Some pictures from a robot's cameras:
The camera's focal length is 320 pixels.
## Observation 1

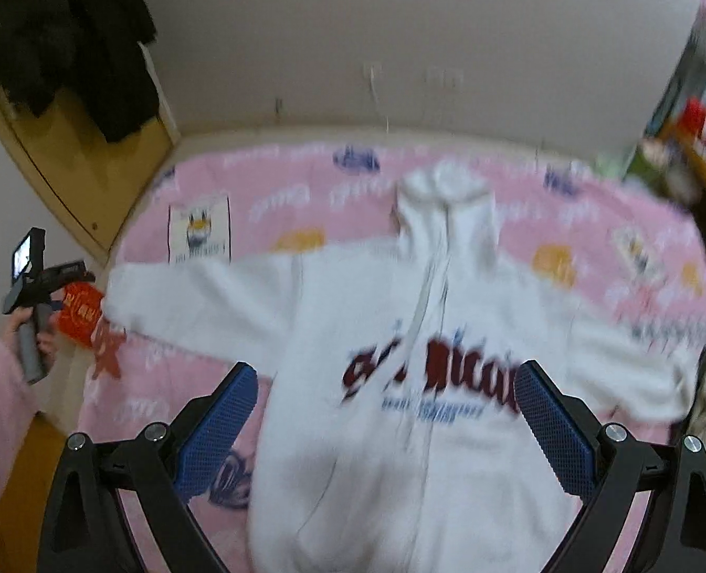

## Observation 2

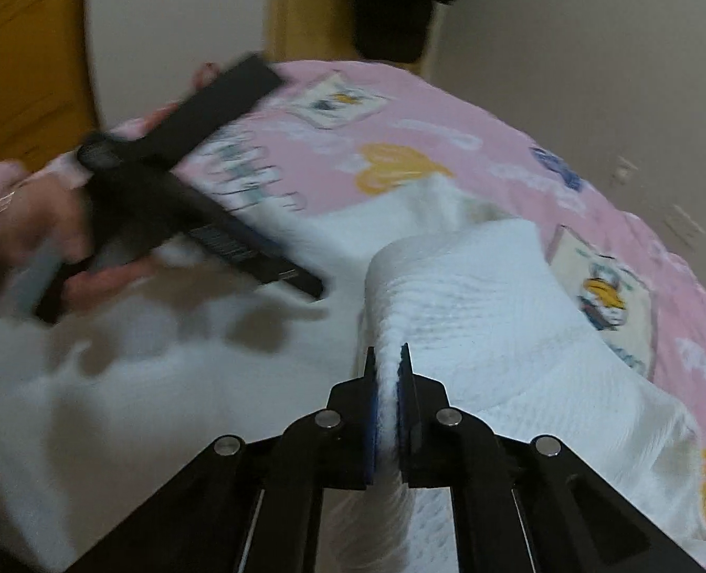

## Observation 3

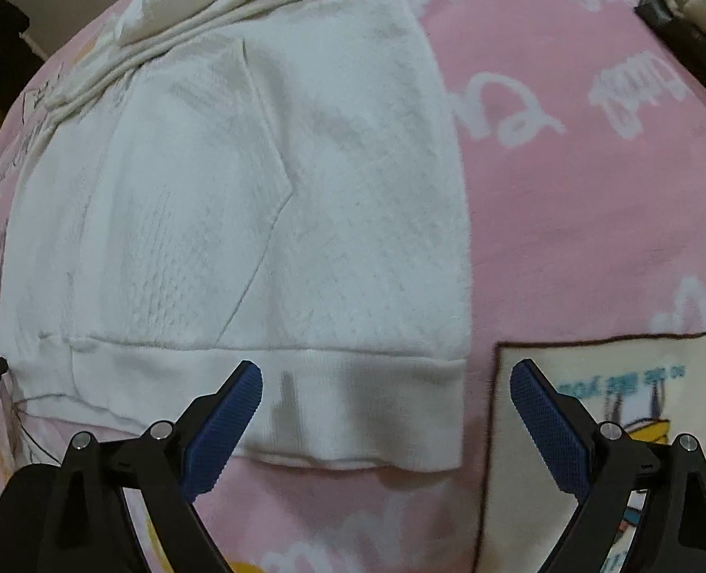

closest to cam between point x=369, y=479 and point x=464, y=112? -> point x=369, y=479
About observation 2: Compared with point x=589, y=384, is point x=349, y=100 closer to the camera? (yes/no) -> no
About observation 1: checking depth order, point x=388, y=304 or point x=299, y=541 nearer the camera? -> point x=299, y=541
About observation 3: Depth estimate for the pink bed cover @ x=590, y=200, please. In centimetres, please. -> roughly 12.9 cm
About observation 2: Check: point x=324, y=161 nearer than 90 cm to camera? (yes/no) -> yes
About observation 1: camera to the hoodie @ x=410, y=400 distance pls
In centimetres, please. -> roughly 49.1 cm
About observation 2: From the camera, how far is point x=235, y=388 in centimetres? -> roughly 18.5 cm
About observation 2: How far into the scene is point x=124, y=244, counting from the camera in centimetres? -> roughly 13.9 cm
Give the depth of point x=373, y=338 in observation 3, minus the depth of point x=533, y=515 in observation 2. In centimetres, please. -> 8.7 cm
